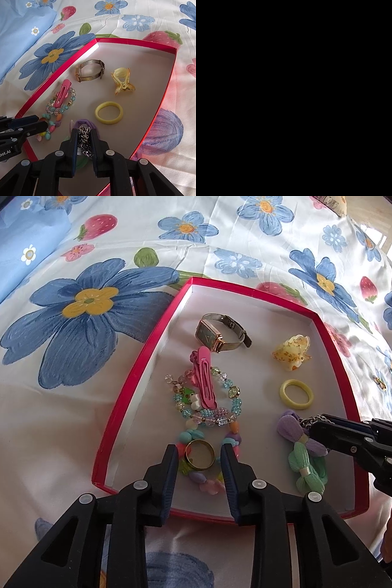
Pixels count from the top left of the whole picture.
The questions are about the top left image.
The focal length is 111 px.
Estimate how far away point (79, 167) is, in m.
0.112
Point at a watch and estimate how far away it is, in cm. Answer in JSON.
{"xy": [90, 69], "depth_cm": 22.4}
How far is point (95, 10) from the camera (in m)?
0.357
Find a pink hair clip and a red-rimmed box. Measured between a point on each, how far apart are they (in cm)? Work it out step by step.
Pink hair clip: at (61, 92), depth ≈ 20.5 cm
Red-rimmed box: at (61, 69), depth ≈ 24.1 cm
Gap in the image plane ≈ 5.8 cm
Depth gap = 24.1 - 20.5 = 3.6 cm
Total distance = sqrt(gap in the image plane^2 + depth gap^2) = sqrt(5.8^2 + 3.6^2) = 6.8 cm
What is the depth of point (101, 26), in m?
0.314
